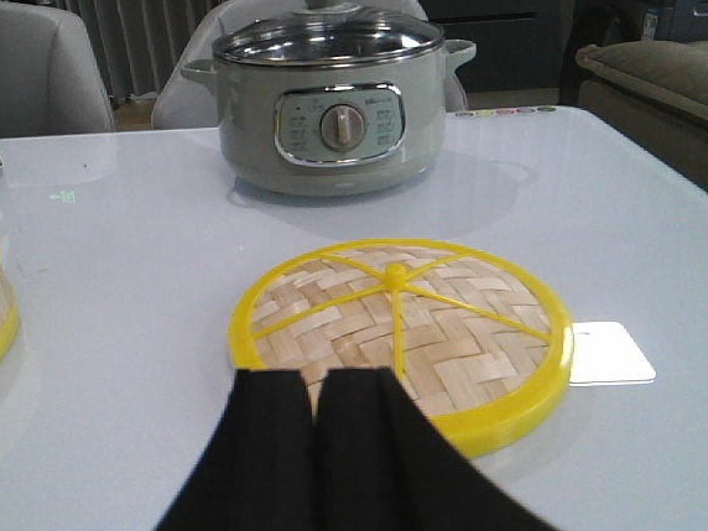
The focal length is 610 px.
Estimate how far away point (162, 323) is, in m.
0.448
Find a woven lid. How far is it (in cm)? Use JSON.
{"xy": [475, 337], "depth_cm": 36.2}
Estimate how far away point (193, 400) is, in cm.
37.3
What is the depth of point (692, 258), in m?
0.487
